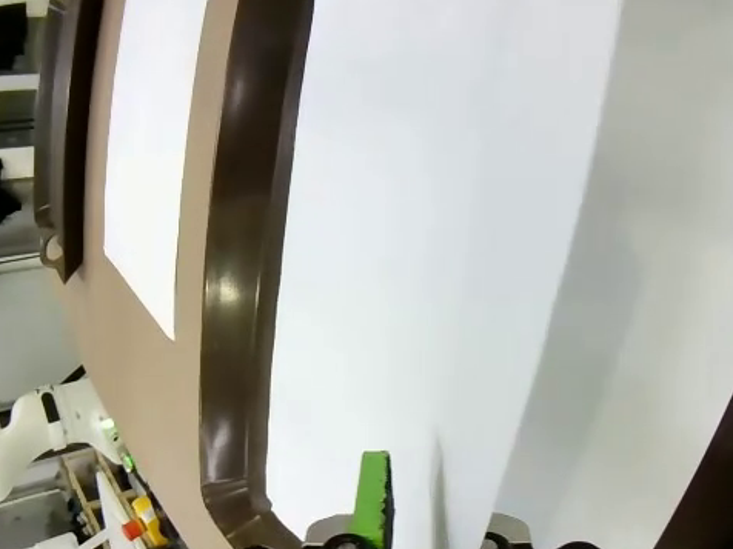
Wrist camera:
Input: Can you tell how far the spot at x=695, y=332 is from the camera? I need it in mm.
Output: The estimated depth of the spot at x=695, y=332 from the camera is 140 millimeters.
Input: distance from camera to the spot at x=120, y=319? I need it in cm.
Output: Looking through the camera, the spot at x=120, y=319 is about 55.4 centimeters away.
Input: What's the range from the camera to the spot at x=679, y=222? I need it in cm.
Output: In this image, the depth of the spot at x=679, y=222 is roughly 14.1 centimeters.
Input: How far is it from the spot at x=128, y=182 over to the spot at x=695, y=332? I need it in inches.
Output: The estimated distance from the spot at x=695, y=332 to the spot at x=128, y=182 is 19.1 inches.
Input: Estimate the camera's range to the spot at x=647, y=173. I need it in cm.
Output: The spot at x=647, y=173 is at a depth of 14.7 centimeters.
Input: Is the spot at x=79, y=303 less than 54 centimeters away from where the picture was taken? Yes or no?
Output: no
